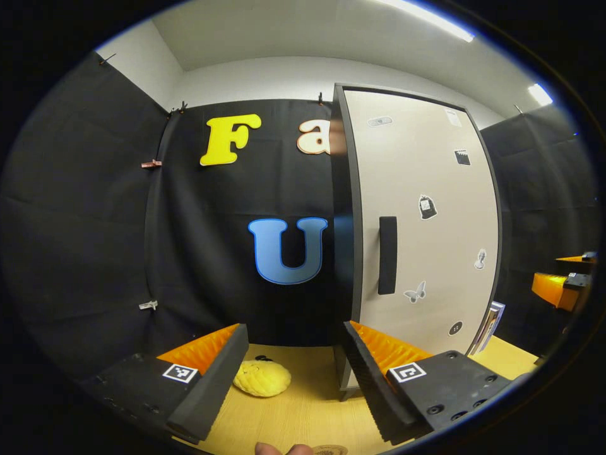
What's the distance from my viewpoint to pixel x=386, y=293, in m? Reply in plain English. The z-distance from the camera to pixel x=386, y=293 is 0.289 m.
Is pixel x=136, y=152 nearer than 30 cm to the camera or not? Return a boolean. False
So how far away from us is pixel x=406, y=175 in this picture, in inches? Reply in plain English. Pixel x=406, y=175 sits 12.7 in from the camera.
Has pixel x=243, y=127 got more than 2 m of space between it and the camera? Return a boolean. False
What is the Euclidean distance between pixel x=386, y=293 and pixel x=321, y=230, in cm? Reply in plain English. The estimated distance from pixel x=321, y=230 to pixel x=386, y=293 is 54.4 cm.
